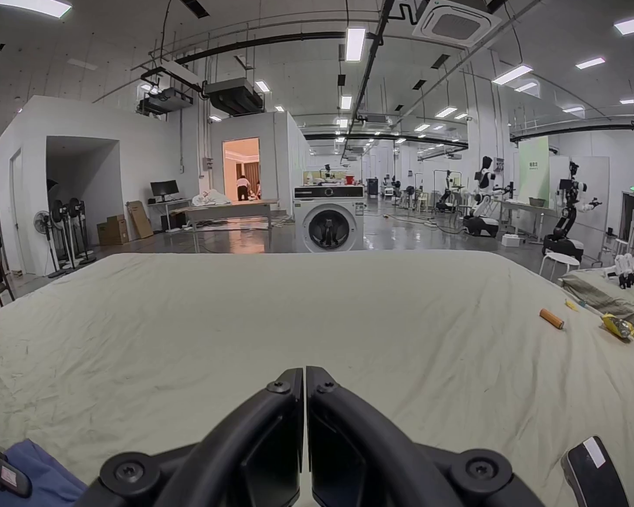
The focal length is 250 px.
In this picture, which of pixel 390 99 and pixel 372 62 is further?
pixel 390 99

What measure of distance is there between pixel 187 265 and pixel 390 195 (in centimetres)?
691.6

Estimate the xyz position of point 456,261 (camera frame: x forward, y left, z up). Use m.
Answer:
(0.846, -0.529, -0.028)

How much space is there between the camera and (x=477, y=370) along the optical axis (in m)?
0.31

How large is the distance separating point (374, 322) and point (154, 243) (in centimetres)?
492.8

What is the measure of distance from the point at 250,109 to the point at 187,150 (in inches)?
79.47

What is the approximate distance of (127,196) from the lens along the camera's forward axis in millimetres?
4303

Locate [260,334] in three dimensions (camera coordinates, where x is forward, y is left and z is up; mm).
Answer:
(448, 107, -155)

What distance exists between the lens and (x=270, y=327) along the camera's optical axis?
471 millimetres

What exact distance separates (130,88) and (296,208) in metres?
6.59

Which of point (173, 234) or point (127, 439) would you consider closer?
point (127, 439)

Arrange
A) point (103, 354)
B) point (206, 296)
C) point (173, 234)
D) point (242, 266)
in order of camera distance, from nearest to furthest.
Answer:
1. point (103, 354)
2. point (206, 296)
3. point (242, 266)
4. point (173, 234)

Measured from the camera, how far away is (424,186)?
7.00 metres

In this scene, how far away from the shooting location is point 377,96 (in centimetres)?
686.4

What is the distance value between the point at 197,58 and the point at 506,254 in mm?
6280

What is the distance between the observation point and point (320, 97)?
684.2 centimetres

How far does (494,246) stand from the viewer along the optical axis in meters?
3.38

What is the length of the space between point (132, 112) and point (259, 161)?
3.69m

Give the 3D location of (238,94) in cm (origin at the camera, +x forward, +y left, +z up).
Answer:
(487.2, 181.7, 375.3)

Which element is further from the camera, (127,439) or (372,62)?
(372,62)

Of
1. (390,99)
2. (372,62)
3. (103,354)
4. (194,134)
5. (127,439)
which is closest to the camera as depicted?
(127,439)

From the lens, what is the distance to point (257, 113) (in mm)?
6174

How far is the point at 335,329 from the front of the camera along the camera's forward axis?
0.46m
